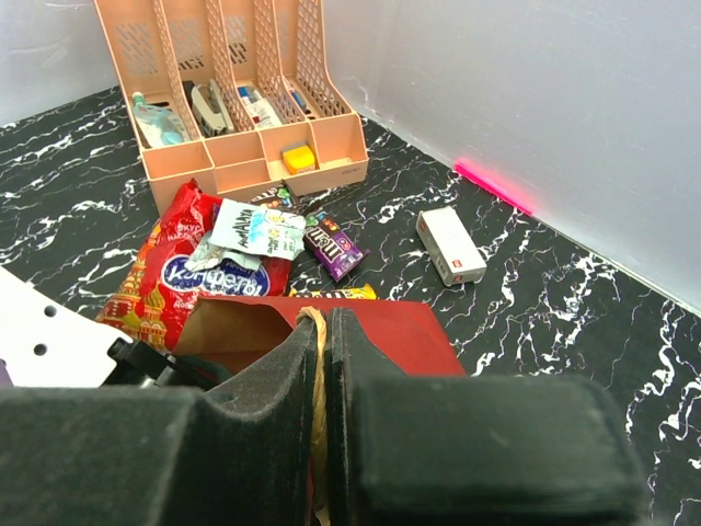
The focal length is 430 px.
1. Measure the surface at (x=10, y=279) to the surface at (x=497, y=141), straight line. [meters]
Around 0.674m
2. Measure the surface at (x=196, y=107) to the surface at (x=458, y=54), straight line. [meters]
Around 0.436m
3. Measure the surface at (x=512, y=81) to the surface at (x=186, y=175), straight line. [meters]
Around 0.491m
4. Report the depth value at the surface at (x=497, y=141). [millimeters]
Around 706mm
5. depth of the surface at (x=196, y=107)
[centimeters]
Around 71.7cm
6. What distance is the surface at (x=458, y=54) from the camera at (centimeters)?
Around 67.5cm
